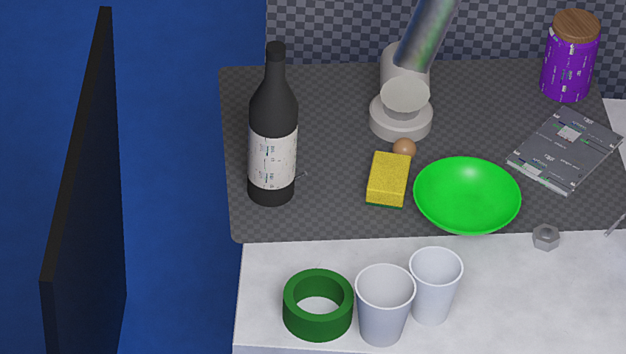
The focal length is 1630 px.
<question>What's the distance from my viewpoint to the bottle seen at (272, 133) (metres)?</question>
<answer>About 2.49 metres</answer>
<question>Tell me the distance from the viewpoint to the jar seen at (570, 55). [metres]</question>
<answer>About 2.73 metres</answer>
<question>distance camera the spot at (545, 63)
[metres]</question>
<answer>About 2.78 metres</answer>
<question>Depth estimate for the cup seen at (434, 283), please. [metres]</question>
<answer>About 2.46 metres</answer>
